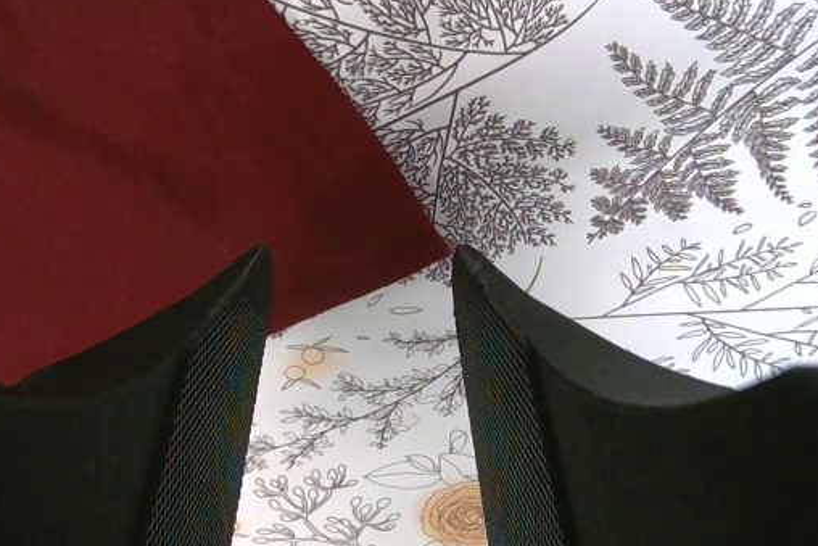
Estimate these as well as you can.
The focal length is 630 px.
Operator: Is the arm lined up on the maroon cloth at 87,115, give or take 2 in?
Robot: no
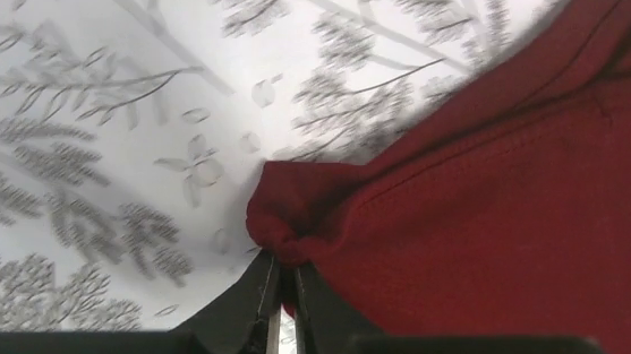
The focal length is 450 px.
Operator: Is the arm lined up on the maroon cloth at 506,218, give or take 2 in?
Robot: no
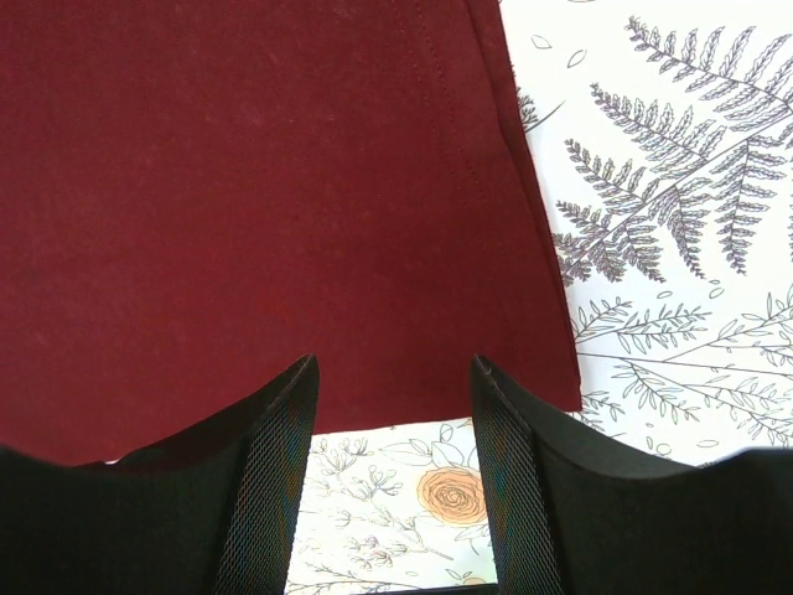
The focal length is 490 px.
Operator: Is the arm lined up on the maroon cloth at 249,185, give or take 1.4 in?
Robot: no
